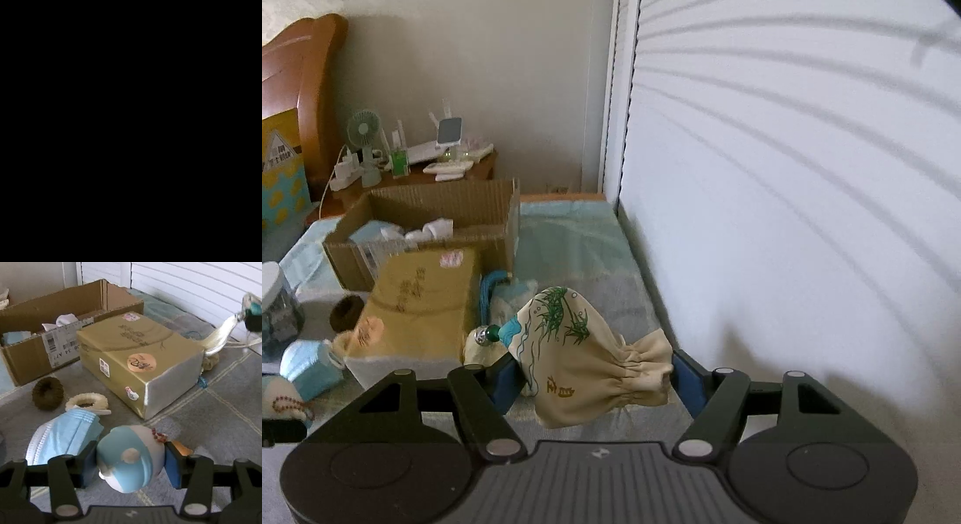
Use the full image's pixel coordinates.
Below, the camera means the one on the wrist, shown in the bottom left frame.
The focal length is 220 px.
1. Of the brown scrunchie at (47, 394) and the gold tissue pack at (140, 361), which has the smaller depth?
the gold tissue pack
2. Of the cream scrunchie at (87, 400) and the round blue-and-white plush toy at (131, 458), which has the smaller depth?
the round blue-and-white plush toy
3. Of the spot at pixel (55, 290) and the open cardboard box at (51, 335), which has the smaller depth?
the open cardboard box at (51, 335)
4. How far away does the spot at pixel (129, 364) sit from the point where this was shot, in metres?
approx. 0.217 m
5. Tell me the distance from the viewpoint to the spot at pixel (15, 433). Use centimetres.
approx. 22.9 cm
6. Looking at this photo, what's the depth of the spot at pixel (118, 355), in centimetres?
approx. 22.8 cm
